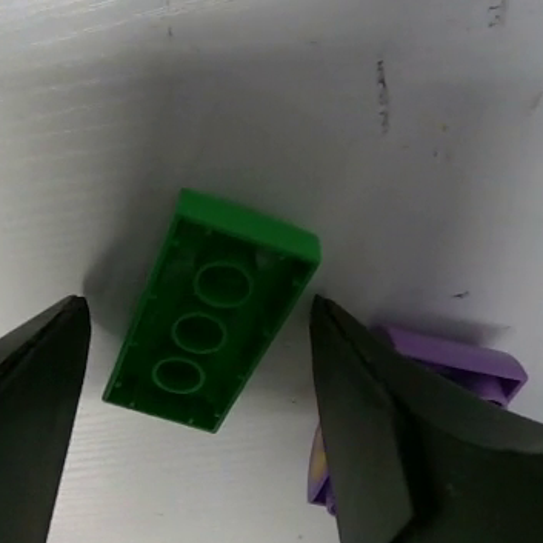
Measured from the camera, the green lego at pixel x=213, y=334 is 14.2 centimeters away.
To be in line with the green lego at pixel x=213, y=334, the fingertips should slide 0.4 centimeters to the right.
